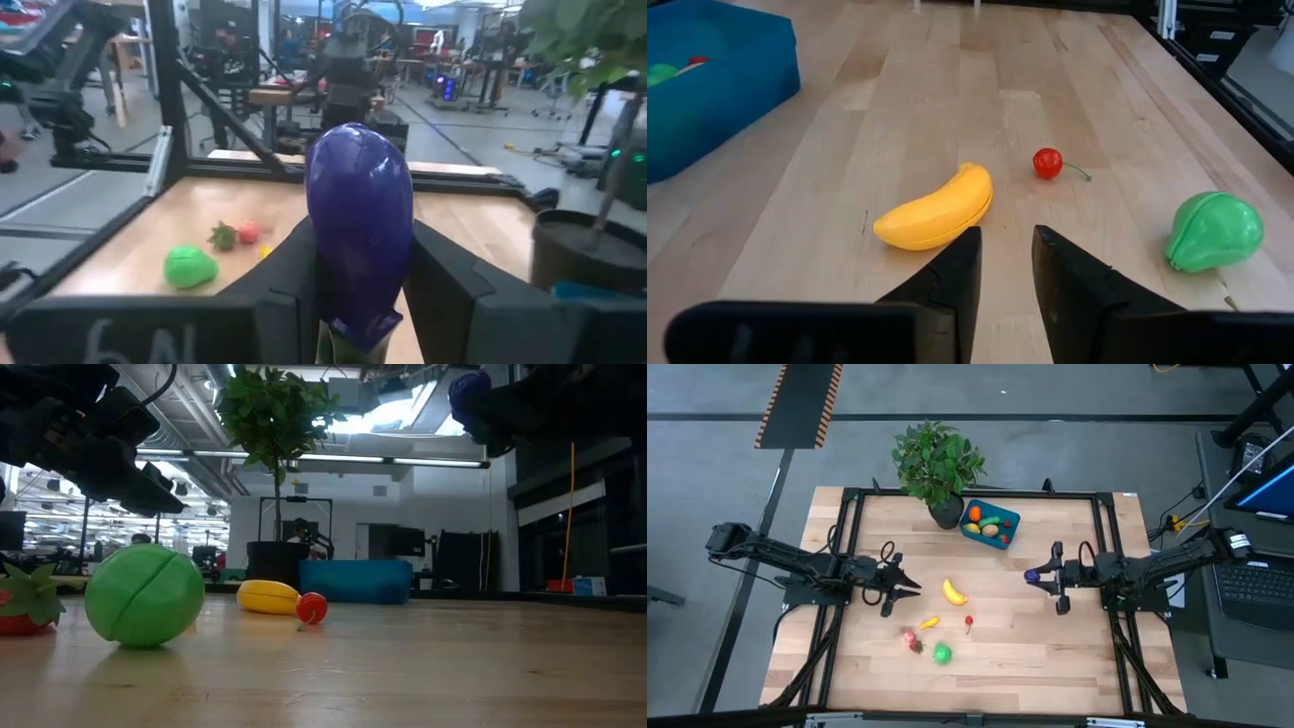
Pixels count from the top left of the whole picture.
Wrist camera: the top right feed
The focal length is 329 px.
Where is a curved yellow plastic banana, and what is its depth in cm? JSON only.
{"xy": [935, 208], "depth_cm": 21.1}
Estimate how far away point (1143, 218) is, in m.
0.26
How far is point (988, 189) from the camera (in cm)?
23.9
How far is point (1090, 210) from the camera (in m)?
0.26
